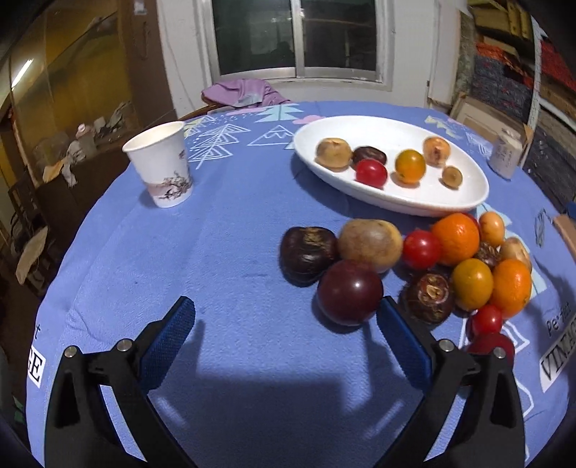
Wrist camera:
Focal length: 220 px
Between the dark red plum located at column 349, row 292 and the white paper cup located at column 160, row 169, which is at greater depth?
The white paper cup
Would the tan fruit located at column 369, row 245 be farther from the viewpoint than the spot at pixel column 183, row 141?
Nope
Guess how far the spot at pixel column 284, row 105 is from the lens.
470 mm
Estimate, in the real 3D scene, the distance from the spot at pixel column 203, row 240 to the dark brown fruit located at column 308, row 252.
97 mm
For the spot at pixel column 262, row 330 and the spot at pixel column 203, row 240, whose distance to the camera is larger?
The spot at pixel column 203, row 240
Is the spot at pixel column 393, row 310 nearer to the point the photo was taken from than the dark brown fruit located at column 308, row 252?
Yep
